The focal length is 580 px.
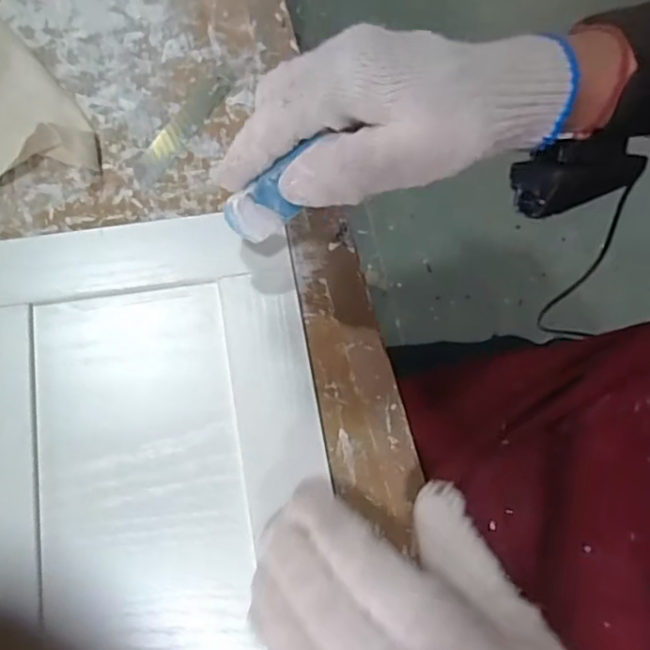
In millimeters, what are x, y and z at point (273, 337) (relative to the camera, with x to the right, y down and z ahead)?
(-28, 7, 302)

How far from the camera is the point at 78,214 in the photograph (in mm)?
322

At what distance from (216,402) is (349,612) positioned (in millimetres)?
128

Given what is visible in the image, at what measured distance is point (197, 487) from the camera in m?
0.279

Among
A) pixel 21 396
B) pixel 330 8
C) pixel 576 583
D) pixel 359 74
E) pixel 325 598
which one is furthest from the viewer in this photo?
pixel 330 8

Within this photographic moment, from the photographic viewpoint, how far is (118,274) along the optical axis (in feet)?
0.983

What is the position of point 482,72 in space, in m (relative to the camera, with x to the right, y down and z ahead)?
(0.061, -0.101, 0.248)

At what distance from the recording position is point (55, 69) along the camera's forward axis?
1.149 feet

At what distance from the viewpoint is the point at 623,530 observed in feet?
1.007

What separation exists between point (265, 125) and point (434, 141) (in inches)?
2.70

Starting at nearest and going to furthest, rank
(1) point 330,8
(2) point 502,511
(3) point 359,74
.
(3) point 359,74 → (2) point 502,511 → (1) point 330,8

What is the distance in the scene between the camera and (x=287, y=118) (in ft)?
0.781

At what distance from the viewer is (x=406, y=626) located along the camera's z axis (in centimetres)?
19.7

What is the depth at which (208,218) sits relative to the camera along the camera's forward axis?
31.5 cm

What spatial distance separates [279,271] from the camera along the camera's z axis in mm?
310

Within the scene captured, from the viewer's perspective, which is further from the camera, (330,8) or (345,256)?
(330,8)

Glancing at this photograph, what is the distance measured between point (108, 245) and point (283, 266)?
0.096 metres

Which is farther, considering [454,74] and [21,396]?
[21,396]

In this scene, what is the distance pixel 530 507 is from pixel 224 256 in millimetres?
231

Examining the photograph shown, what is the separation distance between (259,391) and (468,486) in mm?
173

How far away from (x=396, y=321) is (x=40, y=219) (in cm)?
91.2

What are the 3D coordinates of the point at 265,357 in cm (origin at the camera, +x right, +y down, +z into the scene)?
(-3.2, 1.7, 30.0)

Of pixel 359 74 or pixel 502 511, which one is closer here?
pixel 359 74
